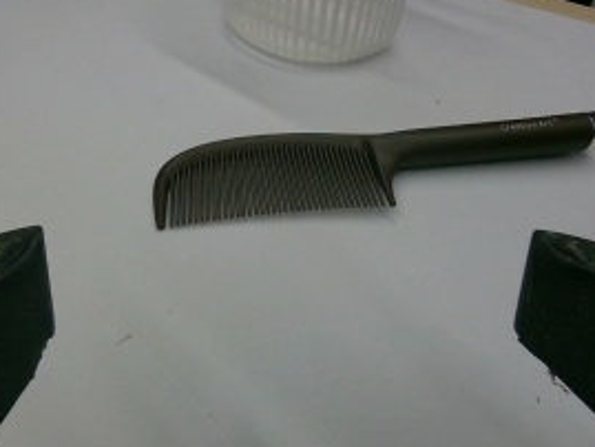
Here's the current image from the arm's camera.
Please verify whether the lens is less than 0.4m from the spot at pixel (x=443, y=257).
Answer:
Yes.
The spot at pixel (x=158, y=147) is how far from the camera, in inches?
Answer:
Around 9.5in.
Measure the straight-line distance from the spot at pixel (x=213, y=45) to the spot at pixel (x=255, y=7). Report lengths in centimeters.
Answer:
Just about 4.4cm.
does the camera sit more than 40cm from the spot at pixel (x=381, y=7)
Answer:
No.
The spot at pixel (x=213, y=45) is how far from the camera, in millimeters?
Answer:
That's 319mm.
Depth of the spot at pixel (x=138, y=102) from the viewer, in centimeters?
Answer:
Maybe 26.7cm.
